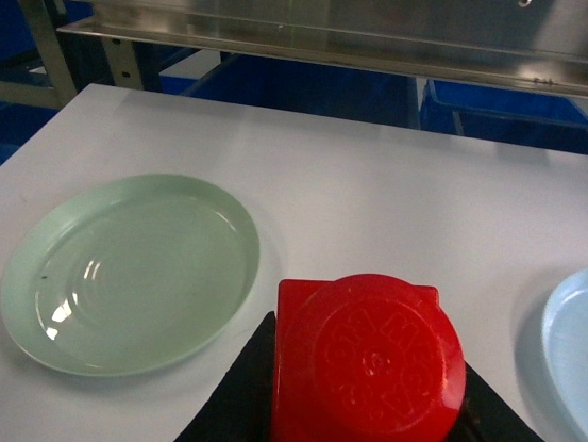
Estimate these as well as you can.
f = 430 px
Q1. Note to self: check how much farther the white counter seen at (x=383, y=180) is from the camera than the surface at (x=447, y=285). [mm]
A1. 88 millimeters.

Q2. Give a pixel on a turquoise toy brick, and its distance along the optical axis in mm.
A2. I can't find the turquoise toy brick in this picture.

Q3. Is the camera more than 300 millimeters away from the surface at (x=39, y=16)?
A3. Yep.

